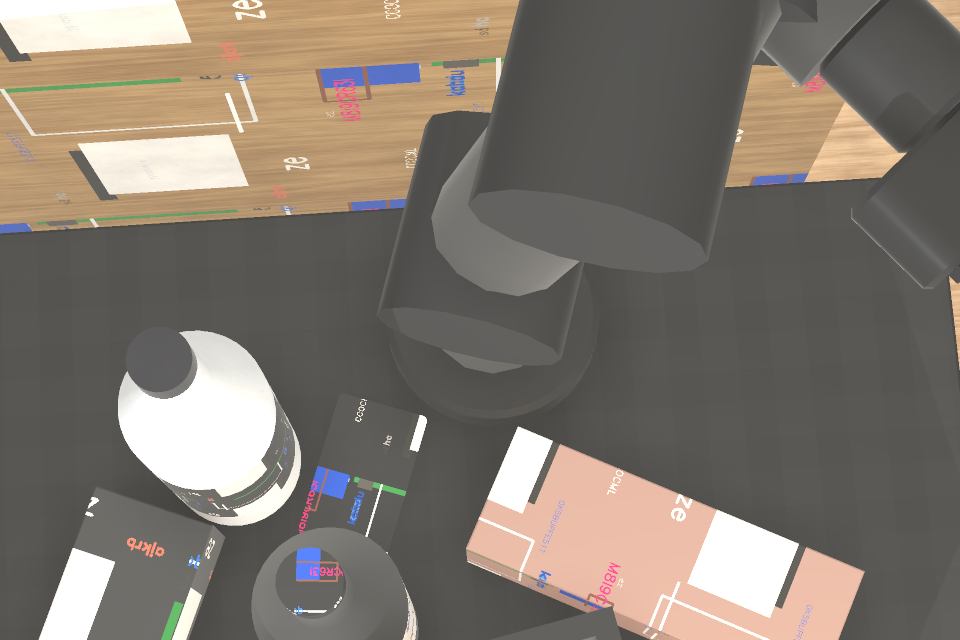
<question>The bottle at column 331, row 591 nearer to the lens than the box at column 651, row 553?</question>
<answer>yes</answer>
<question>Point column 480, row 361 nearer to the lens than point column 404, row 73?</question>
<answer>yes</answer>
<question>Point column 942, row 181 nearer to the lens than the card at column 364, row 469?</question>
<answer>yes</answer>
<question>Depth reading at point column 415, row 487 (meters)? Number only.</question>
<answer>1.27</answer>
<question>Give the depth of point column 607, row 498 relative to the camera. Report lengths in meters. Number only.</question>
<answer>1.19</answer>
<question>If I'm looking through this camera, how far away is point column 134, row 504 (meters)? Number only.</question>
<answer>1.21</answer>
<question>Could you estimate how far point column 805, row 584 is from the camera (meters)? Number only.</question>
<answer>1.18</answer>
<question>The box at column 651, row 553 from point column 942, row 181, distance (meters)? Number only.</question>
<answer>0.36</answer>
